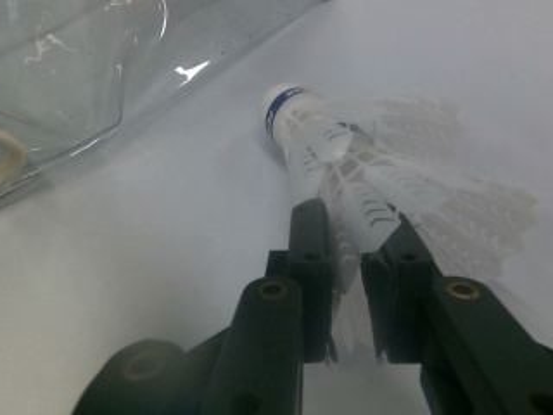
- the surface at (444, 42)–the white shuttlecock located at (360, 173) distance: 11.2 centimeters
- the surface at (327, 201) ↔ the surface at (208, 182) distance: 7.6 centimeters
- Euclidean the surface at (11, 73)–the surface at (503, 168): 27.1 centimeters
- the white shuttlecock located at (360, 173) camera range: 10.9 centimeters
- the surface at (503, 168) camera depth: 14.0 centimeters
